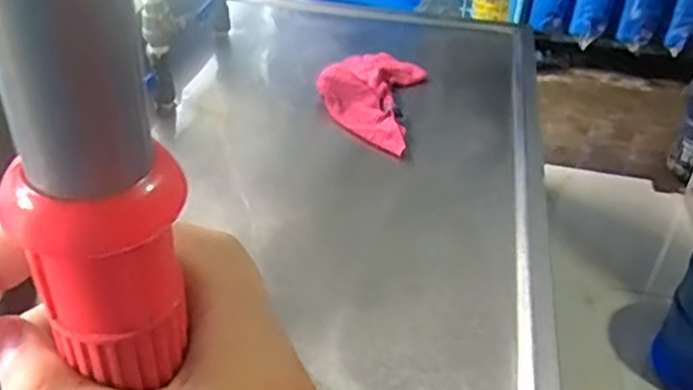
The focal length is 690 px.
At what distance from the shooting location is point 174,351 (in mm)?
173

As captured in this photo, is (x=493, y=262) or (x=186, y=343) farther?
(x=493, y=262)

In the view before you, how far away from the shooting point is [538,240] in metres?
0.802

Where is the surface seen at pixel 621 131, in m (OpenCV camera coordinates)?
(1.078, -0.250, 2.698)

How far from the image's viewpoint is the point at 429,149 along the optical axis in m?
0.919

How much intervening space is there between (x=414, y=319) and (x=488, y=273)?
10.7 centimetres

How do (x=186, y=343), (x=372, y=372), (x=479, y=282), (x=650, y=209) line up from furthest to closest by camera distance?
(x=650, y=209), (x=479, y=282), (x=372, y=372), (x=186, y=343)

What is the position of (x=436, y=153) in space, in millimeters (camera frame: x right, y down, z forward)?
(119, -54, 913)

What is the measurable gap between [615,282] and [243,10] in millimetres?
1293

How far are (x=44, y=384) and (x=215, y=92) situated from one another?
3.522ft

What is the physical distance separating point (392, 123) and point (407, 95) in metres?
0.090

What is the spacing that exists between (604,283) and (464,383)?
4.694ft

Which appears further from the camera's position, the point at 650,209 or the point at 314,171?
the point at 650,209

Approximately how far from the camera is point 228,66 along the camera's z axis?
117.8 centimetres

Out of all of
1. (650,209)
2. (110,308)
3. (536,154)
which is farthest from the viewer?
(650,209)

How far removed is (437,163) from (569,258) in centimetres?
118.1

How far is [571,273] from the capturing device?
189.5 cm

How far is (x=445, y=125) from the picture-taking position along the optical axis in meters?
0.962

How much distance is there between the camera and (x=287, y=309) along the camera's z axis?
26.81 inches

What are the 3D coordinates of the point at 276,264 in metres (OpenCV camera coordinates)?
(-0.074, 0.073, 0.727)

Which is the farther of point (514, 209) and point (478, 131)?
point (478, 131)

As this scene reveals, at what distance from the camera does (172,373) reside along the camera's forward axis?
17.2 cm

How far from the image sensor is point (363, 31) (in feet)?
4.062
